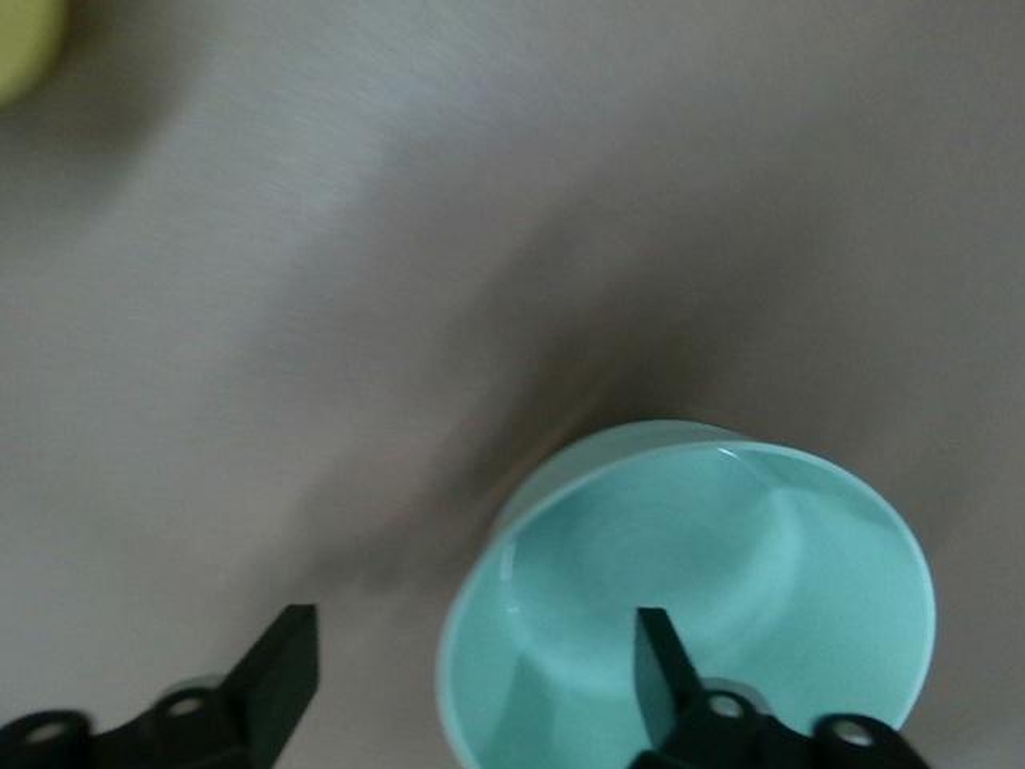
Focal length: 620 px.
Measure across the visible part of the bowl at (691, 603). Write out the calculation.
Real size ≈ 12.3 cm
Edges: (446, 622), (922, 553)
Size in pixels = √((922 − 446)² + (622 − 553)²) = 481 px
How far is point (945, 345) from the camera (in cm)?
17.5
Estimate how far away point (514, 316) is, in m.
0.166
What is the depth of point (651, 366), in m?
0.173
